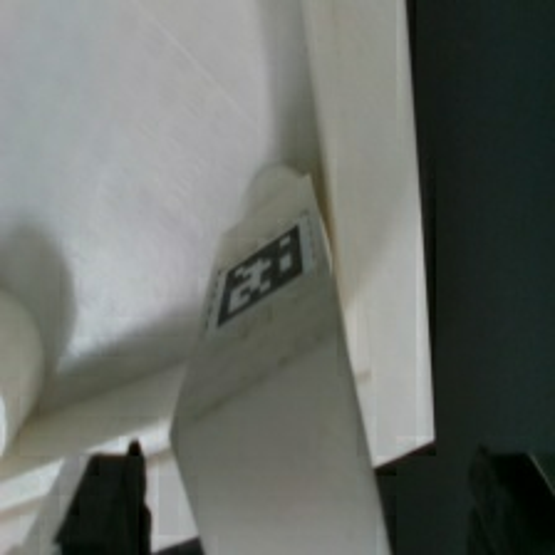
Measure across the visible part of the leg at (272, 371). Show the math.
Physical size ~ 3.0 cm
Edge pixels: (181, 389), (344, 357)
Size in pixels = sqrt((344 - 181)**2 + (389 - 357)**2) = 166 px
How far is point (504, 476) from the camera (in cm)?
7.6
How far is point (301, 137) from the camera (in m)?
0.141
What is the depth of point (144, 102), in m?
0.138
